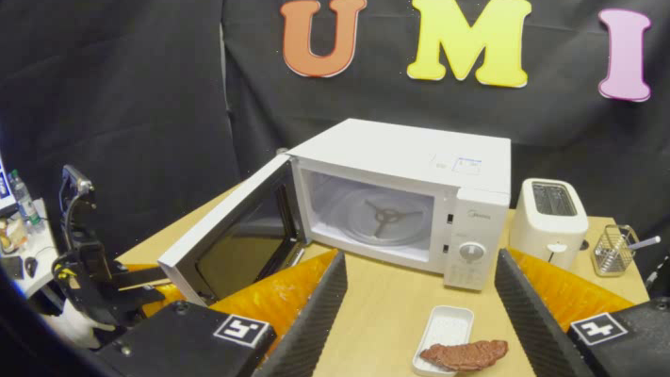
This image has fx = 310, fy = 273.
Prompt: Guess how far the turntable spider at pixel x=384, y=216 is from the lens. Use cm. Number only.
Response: 70.0

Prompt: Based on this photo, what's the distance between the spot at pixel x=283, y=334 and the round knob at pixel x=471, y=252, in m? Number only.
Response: 0.428

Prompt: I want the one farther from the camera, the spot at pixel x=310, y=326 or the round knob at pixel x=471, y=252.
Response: round knob at pixel x=471, y=252

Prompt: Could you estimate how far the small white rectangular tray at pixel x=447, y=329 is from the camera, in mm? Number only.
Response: 433

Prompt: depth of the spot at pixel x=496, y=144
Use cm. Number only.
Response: 56.6

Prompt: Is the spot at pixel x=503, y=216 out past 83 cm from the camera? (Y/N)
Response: N

